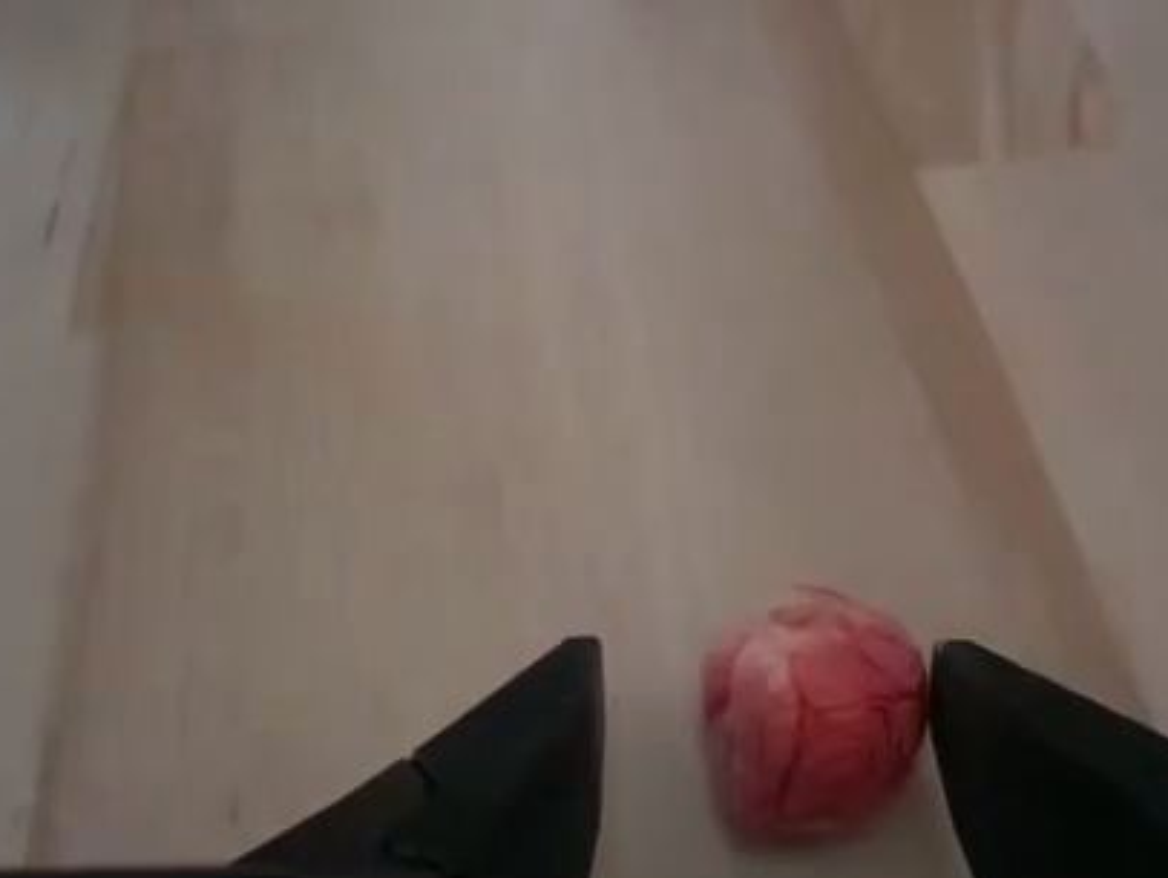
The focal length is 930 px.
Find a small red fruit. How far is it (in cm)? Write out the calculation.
Location: (818, 709)
Edge pixels: (803, 588), (828, 840)
Span in the image = sqrt((828 - 803)^2 + (840 - 588)^2) = 253 px
Real span ≈ 2.9 cm
Depth = focal length * real span / span in the image = 930 * 2.9 / 253 = 10.7 cm
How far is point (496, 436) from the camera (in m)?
0.14
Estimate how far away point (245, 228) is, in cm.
16.2
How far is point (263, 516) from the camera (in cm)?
13.4
